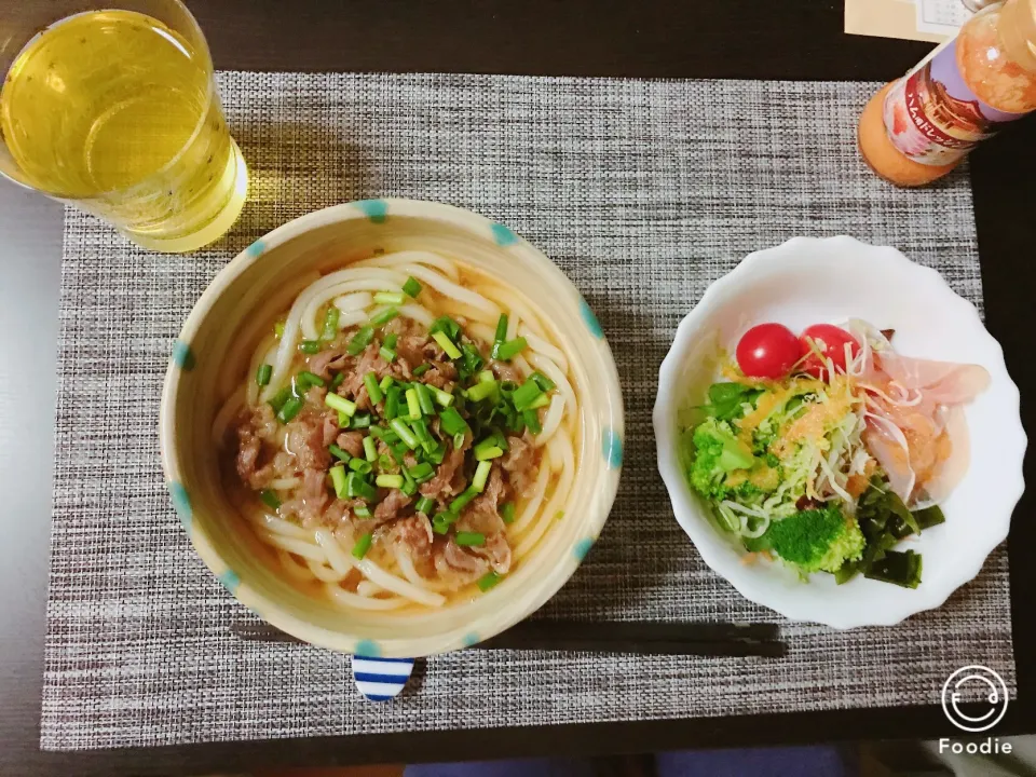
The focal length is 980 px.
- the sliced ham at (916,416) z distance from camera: 0.406 metres.
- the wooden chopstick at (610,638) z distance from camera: 0.413 metres.
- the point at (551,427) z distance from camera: 0.390 metres.
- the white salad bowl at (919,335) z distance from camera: 0.419 metres.
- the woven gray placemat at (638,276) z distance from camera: 0.434 metres.
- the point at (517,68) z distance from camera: 0.445 metres.
